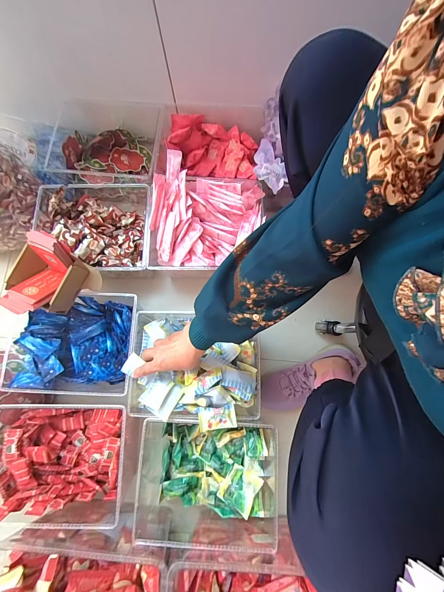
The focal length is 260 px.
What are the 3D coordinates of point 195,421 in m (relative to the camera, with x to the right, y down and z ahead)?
(-0.050, 0.236, 0.493)

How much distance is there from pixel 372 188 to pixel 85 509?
728mm

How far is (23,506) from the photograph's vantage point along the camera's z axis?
487 millimetres

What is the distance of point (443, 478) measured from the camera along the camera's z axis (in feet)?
0.79

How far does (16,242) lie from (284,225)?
0.69 meters

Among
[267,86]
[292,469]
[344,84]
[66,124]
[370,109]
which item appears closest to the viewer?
[370,109]

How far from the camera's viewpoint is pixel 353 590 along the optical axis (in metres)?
0.21

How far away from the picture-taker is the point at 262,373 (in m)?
0.65

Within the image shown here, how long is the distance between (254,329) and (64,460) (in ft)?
1.68

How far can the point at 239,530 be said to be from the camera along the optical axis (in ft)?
1.71

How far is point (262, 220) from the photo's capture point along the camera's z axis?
1.847 feet

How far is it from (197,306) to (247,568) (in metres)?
0.41

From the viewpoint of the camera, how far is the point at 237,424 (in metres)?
0.49

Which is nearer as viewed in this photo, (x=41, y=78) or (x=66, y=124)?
(x=41, y=78)

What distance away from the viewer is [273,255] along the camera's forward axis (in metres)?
0.28

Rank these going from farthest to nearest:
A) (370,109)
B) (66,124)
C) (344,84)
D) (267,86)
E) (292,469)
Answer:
(66,124), (267,86), (344,84), (292,469), (370,109)

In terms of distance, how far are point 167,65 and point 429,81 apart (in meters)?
0.61

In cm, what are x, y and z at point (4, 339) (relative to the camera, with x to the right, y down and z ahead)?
(-56.4, 11.3, 68.2)

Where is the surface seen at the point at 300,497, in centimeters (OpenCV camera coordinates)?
(7.7, 19.9, 25.9)

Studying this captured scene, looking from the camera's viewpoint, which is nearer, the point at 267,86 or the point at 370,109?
the point at 370,109

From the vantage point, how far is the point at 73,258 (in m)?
0.51

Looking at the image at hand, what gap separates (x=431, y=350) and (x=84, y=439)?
644 mm

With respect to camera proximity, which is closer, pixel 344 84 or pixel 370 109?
pixel 370 109
